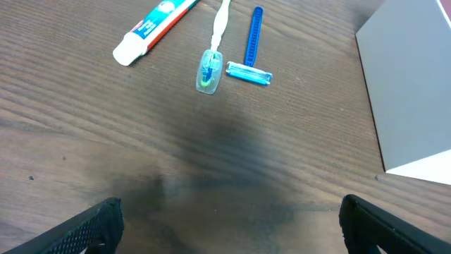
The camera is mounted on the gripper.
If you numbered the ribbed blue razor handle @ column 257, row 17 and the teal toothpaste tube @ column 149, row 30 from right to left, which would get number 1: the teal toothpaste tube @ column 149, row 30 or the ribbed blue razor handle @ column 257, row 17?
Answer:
the ribbed blue razor handle
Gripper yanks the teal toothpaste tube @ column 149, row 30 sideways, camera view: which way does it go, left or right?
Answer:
right
